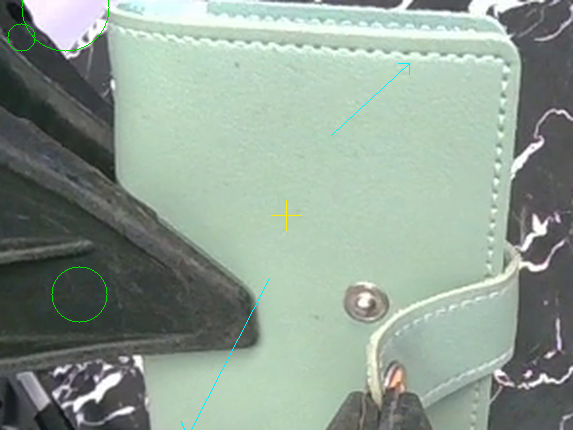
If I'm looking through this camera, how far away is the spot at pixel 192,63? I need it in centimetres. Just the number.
15.9
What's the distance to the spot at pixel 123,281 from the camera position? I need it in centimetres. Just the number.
17.2
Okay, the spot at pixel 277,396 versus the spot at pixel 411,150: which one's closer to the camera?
spot at pixel 411,150
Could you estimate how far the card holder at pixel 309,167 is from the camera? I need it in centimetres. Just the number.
15.9
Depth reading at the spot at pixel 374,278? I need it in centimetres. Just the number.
16.2
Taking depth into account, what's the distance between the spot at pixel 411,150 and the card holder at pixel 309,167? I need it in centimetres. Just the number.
2.0
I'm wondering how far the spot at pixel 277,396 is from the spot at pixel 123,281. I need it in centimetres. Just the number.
3.9
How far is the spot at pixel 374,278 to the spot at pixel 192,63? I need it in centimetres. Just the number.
5.1
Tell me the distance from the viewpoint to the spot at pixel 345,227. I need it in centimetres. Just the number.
16.1
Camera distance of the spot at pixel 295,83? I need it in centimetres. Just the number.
15.5
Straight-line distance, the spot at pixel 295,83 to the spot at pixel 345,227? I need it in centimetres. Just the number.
2.8
